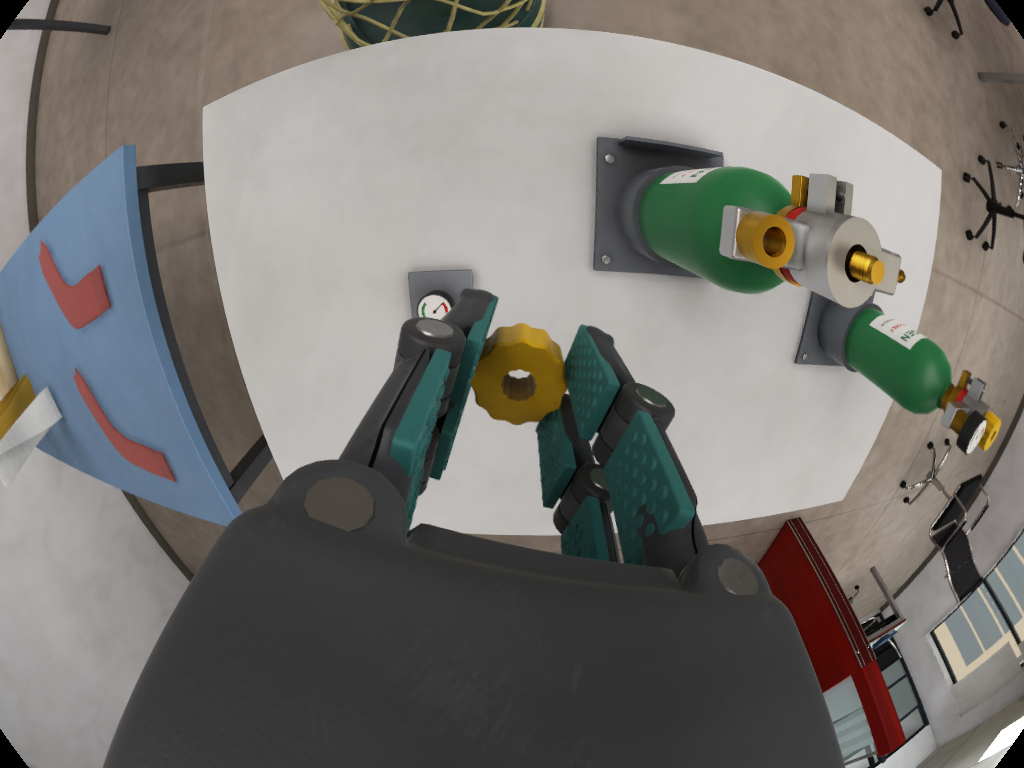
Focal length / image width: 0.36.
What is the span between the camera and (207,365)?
1281 millimetres

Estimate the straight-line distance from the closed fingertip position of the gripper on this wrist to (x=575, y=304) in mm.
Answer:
282

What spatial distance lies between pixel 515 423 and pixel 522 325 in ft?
0.119

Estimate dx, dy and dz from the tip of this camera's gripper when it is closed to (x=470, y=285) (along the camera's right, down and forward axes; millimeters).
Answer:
(-45, -105, 247)

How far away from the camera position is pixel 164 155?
827mm

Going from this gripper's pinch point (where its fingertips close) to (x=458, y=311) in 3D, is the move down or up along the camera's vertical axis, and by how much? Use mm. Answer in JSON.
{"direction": "up", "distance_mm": 23}

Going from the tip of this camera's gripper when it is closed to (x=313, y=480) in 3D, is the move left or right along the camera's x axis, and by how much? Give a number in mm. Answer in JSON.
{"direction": "left", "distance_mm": 25}

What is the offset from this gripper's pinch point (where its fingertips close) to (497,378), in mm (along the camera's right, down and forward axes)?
(-7, -4, 0)

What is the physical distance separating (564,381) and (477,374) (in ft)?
0.100

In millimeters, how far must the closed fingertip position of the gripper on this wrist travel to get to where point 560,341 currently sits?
289

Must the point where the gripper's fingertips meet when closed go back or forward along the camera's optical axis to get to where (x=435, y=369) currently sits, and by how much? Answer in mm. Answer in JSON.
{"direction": "back", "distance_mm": 57}

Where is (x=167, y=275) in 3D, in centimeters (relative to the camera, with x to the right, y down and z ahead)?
(-150.1, -47.3, 107.7)

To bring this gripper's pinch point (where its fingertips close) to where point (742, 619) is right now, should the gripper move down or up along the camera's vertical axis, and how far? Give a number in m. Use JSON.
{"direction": "down", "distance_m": 0.028}

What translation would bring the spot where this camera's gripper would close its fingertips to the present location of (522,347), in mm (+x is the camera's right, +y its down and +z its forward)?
(1, -14, -6)

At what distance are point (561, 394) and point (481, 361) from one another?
0.101 feet

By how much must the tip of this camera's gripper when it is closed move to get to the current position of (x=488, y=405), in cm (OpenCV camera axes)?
(-1.1, 0.6, 0.5)

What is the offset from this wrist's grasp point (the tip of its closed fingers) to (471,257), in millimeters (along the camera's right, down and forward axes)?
(-44, -133, 239)

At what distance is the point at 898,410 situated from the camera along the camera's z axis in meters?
1.280

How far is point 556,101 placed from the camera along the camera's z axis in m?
0.288

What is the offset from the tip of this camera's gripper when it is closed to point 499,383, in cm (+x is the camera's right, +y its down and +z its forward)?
(-0.6, -0.2, 0.1)
